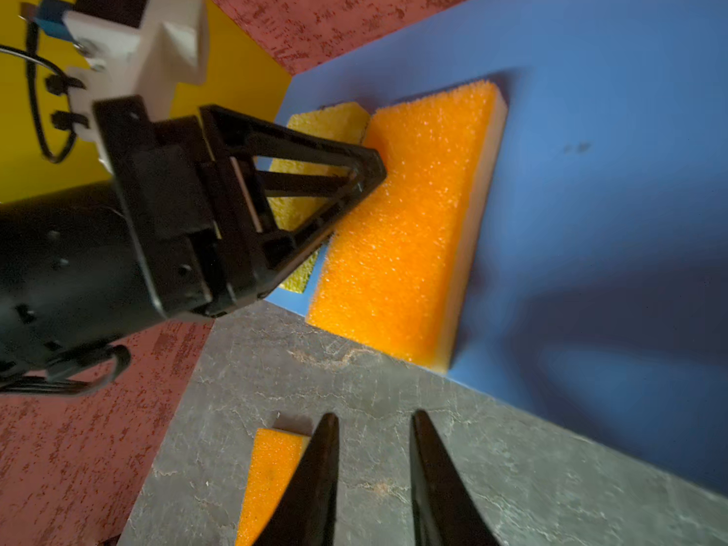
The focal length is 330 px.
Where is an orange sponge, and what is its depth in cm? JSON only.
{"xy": [399, 256], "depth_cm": 14.1}
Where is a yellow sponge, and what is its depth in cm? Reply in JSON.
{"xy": [337, 123], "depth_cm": 21.7}
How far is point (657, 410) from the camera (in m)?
0.089
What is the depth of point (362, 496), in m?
0.286
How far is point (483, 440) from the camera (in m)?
0.244
